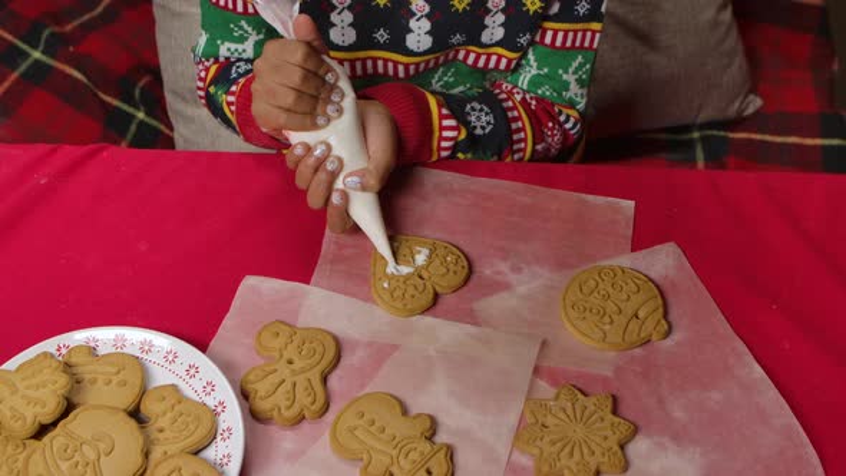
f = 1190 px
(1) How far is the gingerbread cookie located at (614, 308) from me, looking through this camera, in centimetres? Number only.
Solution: 86
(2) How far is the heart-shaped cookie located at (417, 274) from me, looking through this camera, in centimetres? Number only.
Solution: 87
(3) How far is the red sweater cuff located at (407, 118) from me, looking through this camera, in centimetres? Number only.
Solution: 93
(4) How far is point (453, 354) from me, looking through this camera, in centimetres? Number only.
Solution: 84
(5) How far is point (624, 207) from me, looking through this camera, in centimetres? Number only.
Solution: 93
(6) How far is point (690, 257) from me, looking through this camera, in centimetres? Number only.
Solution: 90
